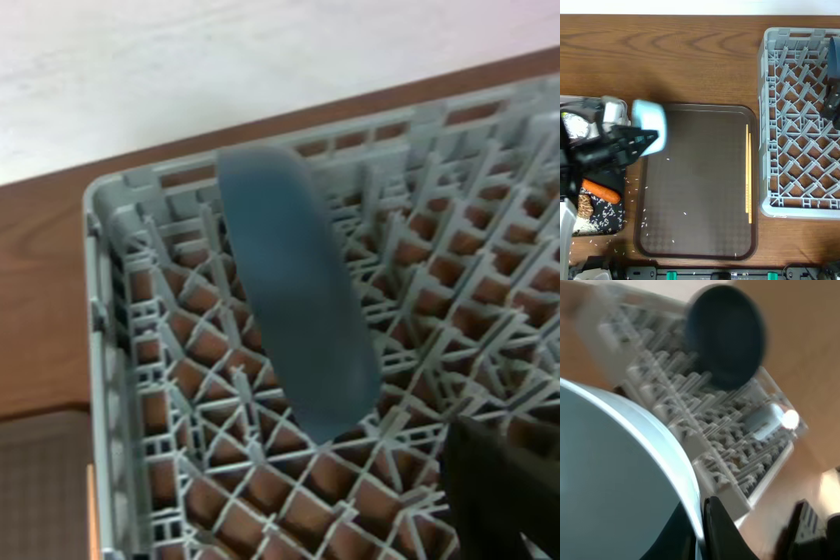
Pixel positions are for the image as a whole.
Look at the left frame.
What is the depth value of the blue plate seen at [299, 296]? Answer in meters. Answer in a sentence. The camera is separated from the blue plate seen at [299, 296] by 0.242 meters.
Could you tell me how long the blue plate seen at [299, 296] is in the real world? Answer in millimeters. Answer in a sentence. Based on the photo, the length of the blue plate seen at [299, 296] is estimated at 172 millimeters.
